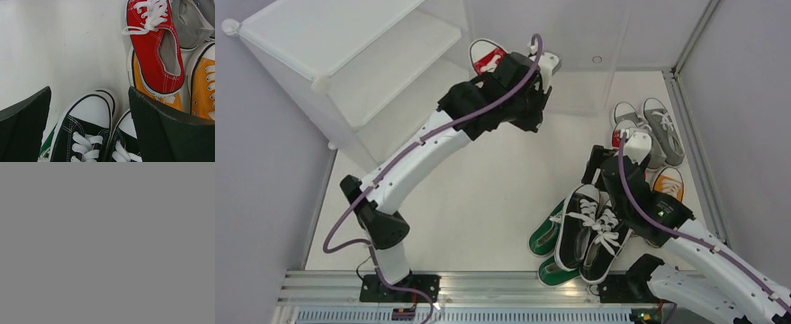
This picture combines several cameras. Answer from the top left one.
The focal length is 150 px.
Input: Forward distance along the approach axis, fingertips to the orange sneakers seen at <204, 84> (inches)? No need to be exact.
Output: Approx. 3 inches.
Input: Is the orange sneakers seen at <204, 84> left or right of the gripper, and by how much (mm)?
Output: Approximately 208 millimeters right.
